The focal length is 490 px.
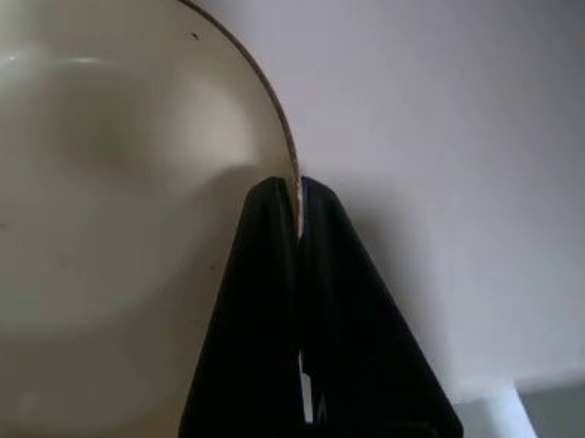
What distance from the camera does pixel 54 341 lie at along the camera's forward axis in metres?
0.144

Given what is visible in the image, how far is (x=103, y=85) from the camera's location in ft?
0.493

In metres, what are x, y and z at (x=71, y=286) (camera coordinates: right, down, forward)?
(-0.069, 0.021, 0.147)

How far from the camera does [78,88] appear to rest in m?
0.151

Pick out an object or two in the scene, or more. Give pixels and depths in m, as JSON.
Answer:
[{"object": "smaller cream plate", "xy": [33, 221], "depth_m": 0.149}]

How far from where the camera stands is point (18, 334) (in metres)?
0.145

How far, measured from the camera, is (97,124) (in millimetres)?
151

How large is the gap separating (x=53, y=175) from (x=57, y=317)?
4.5 cm

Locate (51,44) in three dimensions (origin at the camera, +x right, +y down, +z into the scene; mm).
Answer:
(-76, -55, 147)

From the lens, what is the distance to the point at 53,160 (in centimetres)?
15.1

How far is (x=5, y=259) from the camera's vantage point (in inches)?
5.84

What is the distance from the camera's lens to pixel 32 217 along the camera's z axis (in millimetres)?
149
